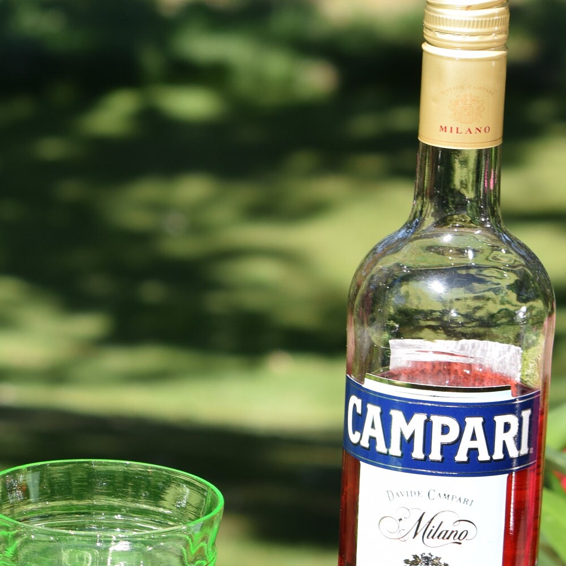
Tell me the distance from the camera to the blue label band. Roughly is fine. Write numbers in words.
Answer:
one hundred eight centimetres
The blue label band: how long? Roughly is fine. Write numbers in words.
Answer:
seven centimetres
